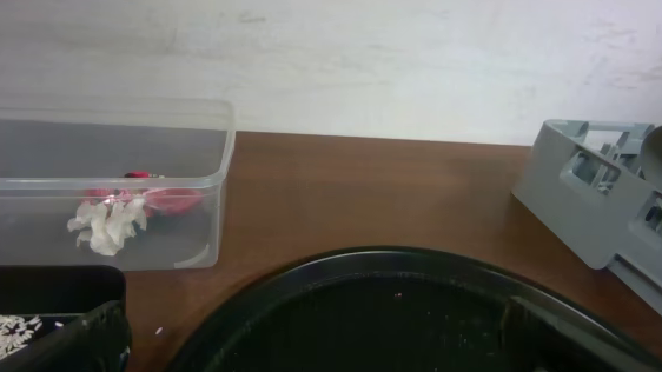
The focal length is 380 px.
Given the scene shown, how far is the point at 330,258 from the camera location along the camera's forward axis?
34.3 cm

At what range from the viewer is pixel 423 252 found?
0.367 metres

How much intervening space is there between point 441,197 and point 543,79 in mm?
306

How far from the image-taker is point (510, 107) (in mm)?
644

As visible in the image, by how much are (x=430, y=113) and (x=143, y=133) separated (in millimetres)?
433

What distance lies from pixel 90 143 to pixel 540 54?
0.649m

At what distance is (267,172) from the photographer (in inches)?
19.91

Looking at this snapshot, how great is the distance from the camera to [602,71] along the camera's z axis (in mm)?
631

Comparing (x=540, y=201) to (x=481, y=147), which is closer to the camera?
(x=540, y=201)

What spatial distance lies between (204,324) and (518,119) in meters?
0.603

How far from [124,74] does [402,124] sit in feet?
1.426

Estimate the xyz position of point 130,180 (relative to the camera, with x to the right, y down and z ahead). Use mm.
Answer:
(-147, -4, 275)

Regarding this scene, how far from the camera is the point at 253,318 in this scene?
29.4cm

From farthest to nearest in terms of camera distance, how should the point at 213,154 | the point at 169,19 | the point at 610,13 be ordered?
the point at 610,13 → the point at 169,19 → the point at 213,154

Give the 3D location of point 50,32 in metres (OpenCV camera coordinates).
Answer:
(-0.385, -0.211, 0.505)

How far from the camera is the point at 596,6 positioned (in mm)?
577

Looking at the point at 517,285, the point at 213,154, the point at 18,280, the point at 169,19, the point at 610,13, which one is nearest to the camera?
the point at 18,280

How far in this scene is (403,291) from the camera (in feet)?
1.105

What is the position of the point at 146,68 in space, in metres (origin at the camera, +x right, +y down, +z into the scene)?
(-0.270, -0.171, 0.547)

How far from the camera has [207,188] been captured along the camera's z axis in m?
0.288

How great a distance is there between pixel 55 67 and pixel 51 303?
16.08 inches

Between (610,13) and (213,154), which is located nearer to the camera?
(213,154)

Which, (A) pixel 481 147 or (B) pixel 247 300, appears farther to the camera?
(A) pixel 481 147
